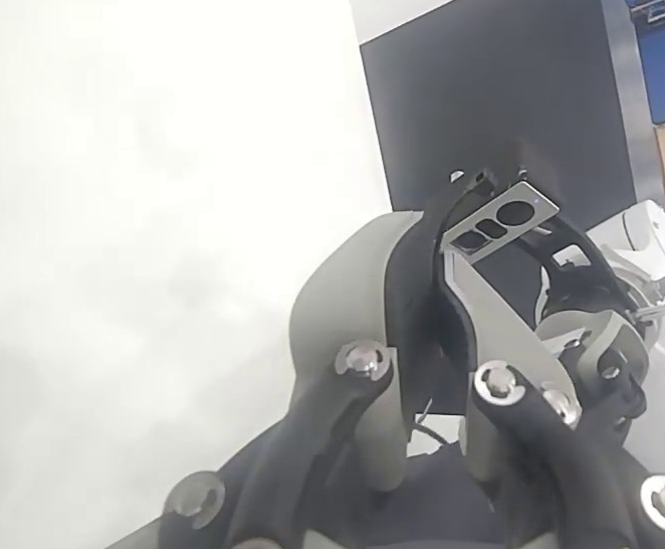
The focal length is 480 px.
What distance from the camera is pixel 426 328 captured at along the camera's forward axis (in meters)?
0.123

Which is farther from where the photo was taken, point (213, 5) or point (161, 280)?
point (213, 5)

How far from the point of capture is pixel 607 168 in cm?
64.4

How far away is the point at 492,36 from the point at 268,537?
0.829 metres

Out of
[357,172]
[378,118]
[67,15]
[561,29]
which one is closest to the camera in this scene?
[67,15]

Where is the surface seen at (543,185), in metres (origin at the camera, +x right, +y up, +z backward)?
(0.095, 0.041, -0.205)

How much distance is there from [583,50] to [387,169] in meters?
0.396

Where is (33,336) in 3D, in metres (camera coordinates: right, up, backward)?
(-0.179, -0.037, -0.327)

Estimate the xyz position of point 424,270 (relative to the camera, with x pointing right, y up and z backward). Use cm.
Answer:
(2.4, 0.1, -12.5)

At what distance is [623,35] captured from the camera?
724 mm

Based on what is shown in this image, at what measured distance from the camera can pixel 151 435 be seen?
369 millimetres

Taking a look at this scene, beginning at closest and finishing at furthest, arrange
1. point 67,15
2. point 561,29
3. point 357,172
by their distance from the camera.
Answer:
point 67,15
point 357,172
point 561,29

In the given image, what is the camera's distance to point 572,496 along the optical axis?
0.213ft

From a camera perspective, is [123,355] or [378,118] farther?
[378,118]

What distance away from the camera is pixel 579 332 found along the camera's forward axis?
8.92 inches

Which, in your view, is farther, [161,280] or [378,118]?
[378,118]

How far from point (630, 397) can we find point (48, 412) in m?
0.331

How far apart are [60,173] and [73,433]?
0.168 meters

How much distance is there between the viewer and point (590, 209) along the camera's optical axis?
0.666 meters

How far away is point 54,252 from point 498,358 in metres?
0.324

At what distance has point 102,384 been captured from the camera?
35.1cm

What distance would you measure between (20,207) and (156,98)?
0.431 ft

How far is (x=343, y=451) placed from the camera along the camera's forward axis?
0.087m
